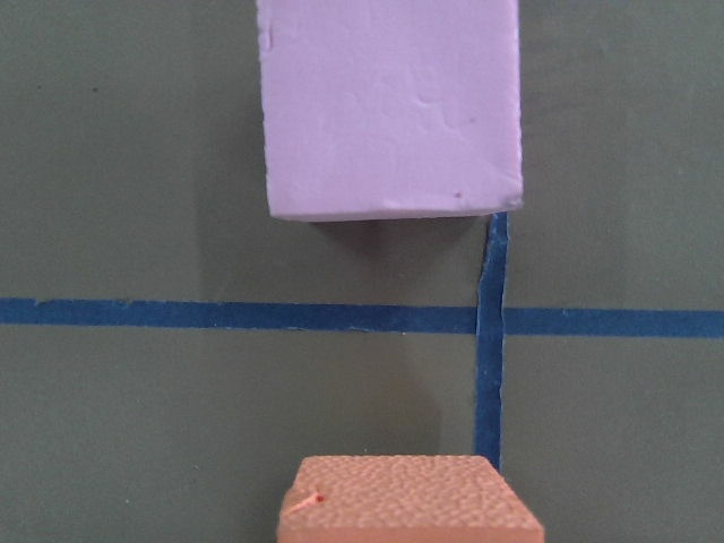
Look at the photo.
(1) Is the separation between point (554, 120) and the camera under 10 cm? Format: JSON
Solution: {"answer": false}
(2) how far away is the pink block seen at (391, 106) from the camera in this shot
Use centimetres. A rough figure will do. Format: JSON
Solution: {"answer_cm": 12}
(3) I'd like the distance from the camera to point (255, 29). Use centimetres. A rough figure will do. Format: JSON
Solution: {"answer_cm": 18}
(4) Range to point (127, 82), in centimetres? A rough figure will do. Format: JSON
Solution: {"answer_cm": 18}
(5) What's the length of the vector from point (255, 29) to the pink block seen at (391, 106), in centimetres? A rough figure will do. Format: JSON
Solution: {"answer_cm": 9}
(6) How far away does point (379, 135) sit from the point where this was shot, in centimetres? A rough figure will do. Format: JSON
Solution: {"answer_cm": 12}
